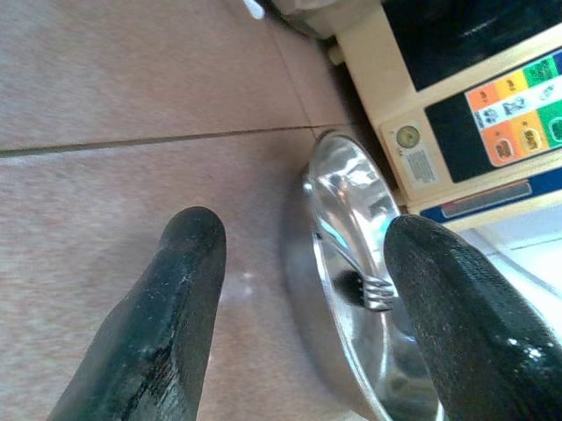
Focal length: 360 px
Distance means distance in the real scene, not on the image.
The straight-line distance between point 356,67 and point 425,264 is 11 inches.
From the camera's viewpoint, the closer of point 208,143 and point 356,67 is point 208,143.
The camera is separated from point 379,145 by 15 inches.
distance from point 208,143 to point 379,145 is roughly 10 inches
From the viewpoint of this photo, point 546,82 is 10 inches away.
